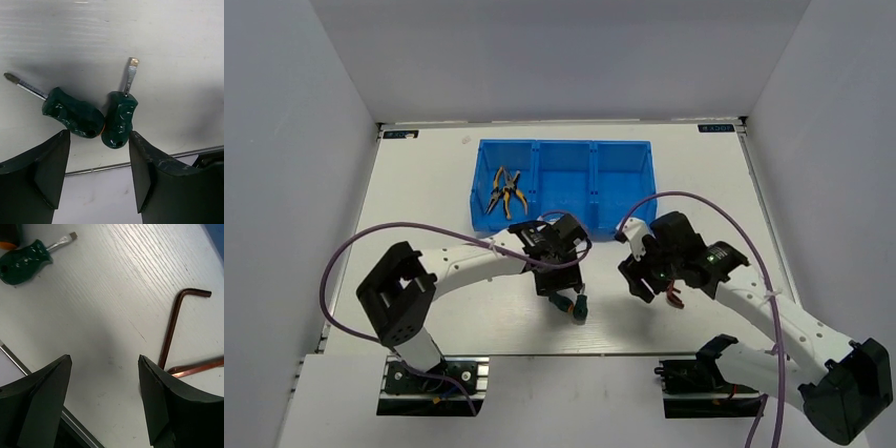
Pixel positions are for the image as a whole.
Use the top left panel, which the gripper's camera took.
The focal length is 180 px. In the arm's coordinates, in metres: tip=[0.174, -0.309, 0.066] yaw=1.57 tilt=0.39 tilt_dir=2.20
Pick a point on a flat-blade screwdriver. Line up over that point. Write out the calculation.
Flat-blade screwdriver: at (119, 119)
Going straight down, the gripper lands at: (91, 116)
Gap right in the image ≈ 0.029 m
Gap up in the image ≈ -0.011 m
Image right, in the arm's axes = (cos(yaw), sin(yaw)) = (cos(1.57), sin(1.57)) = (0.001, 1.000)
Image up, in the arm's axes = (-sin(yaw), cos(yaw)) = (-1.000, 0.001)
Move = gap right · image right + gap up · image up = 0.029 · (0.001, 1.000) + (-0.011) · (-1.000, 0.001) = (0.011, 0.029) m
Target = tip + move = (0.174, -0.309) + (0.011, 0.029) = (0.185, -0.280) m
Length of the move = √(0.011² + 0.029²) = 0.031 m
Lined up before moving (within 0.02 m)? 0.031 ≥ 0.02, so no
